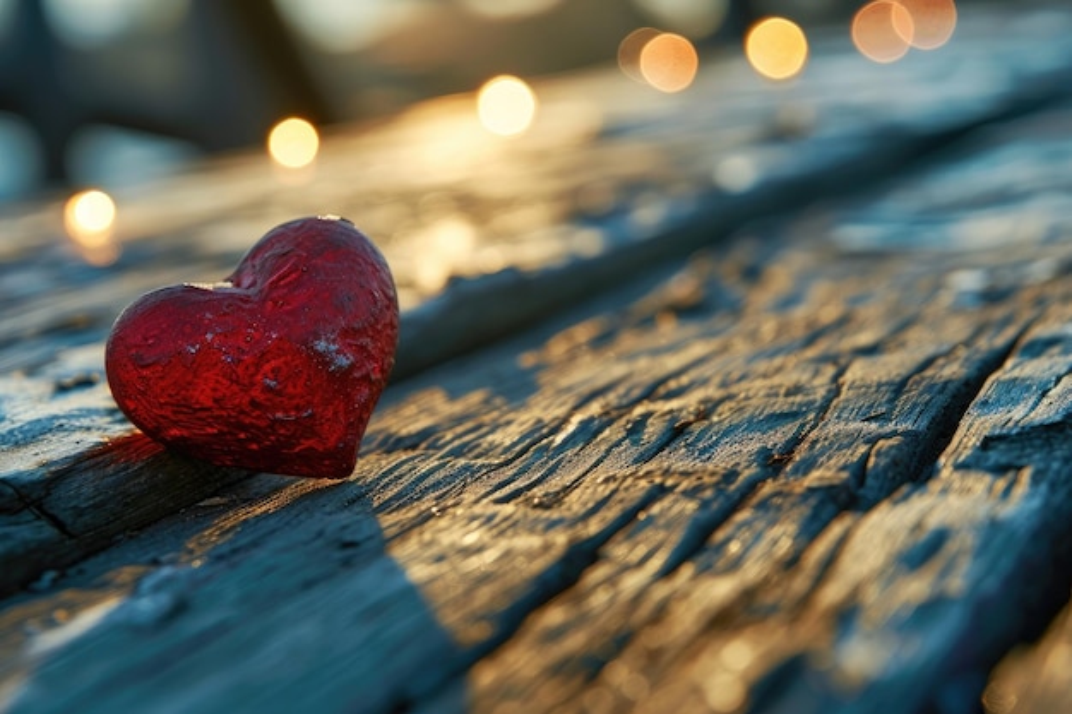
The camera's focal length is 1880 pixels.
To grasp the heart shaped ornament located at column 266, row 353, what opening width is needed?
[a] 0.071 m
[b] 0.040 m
[b]
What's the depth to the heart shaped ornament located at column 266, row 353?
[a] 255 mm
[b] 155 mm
[a]
